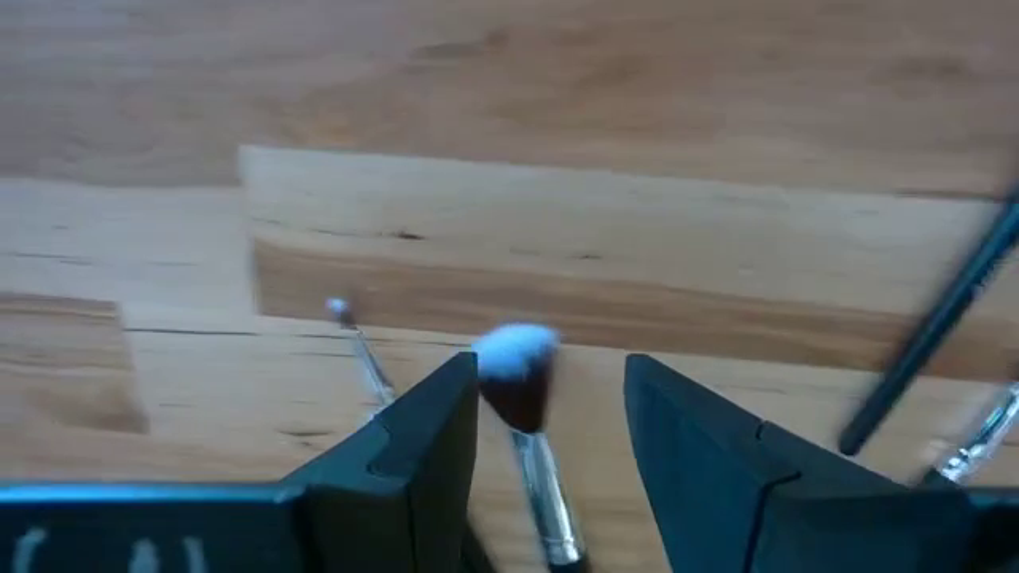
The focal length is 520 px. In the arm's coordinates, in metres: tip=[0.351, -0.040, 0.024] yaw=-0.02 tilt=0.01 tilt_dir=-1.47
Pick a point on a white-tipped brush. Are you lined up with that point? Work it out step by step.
White-tipped brush: pixel (516, 358)
Where the gripper would land: (553, 335)
Error right in the picture ≈ -0.009 m
Error up in the picture ≈ -0.007 m
Picture right, in the arm's axes = (cos(yaw), sin(yaw)) = (cos(-0.02), sin(-0.02)) = (1.000, -0.020)
Picture up, in the arm's axes = (-sin(yaw), cos(yaw)) = (0.020, 1.000)
Move = error right × picture right + error up × picture up = -0.009 × (1.000, -0.020) + (-0.007) × (0.020, 1.000) = (-0.009, -0.007) m
Target = tip + move = (0.351, -0.040) + (-0.009, -0.007) = (0.342, -0.047) m
Length of the move = √((-0.009)² + (-0.007)²) = 0.011 m
Lined up (within 0.02 m)? 0.011 < 0.02, so yes
